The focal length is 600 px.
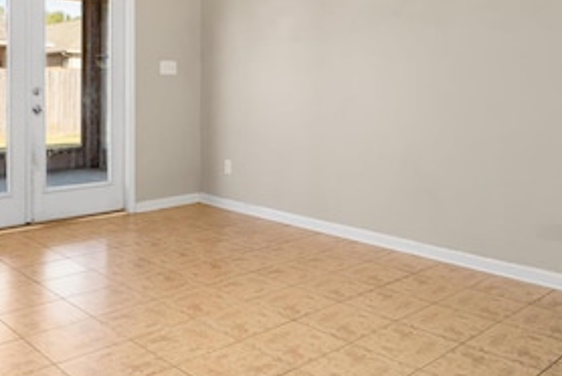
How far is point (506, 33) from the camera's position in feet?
11.7

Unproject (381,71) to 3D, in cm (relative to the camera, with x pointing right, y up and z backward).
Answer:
(72, 85, -430)

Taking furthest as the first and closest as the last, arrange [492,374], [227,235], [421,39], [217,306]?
[227,235] > [421,39] > [217,306] > [492,374]

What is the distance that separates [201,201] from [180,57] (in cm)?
143

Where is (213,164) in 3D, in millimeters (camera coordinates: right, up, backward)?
(-656, 246, -5879)

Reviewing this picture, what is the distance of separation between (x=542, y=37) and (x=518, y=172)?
811 mm

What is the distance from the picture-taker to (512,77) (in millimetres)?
3585

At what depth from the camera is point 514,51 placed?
11.7 ft

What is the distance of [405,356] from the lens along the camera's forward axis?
9.11ft

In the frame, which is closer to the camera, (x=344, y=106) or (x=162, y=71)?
(x=344, y=106)

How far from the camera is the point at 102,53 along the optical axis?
527 cm

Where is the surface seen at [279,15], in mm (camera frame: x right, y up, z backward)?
(-10, 1486, -5016)

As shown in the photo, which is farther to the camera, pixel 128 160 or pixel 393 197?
pixel 128 160

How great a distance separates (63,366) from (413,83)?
8.98ft

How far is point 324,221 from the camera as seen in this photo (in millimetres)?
4913

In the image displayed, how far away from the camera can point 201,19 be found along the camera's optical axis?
19.0 ft

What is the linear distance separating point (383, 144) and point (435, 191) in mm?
529

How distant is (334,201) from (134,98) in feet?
6.78

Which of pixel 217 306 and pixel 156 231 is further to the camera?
pixel 156 231

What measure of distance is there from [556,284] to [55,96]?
3.98 m

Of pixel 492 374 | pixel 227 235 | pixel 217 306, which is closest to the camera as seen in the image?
pixel 492 374

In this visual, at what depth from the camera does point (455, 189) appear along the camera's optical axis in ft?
13.0

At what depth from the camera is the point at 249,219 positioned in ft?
17.7
